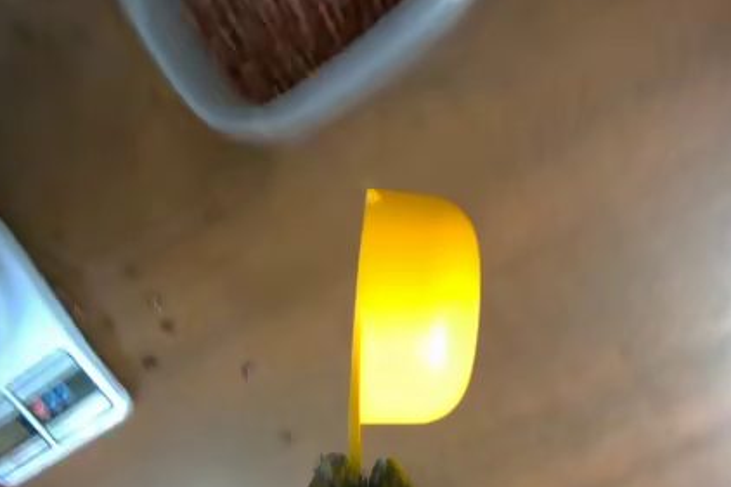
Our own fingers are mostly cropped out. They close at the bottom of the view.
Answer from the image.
am i left of the white scale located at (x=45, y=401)
Yes or no? Answer: No.
If we only count the gripper's forward direction, how far is the white scale from the fingertips? [centimetres] Round it. Answer: I'd say 26cm.
